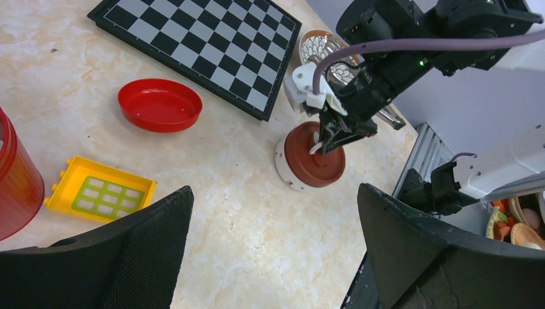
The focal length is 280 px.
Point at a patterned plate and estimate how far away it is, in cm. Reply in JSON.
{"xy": [321, 43], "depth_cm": 67.4}
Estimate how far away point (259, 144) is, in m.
0.50
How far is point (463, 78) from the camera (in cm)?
71.7
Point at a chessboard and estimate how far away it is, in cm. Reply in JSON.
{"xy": [223, 41], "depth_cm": 51.8}
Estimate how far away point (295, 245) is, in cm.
45.9
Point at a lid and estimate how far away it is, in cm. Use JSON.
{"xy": [319, 168], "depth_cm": 45.8}
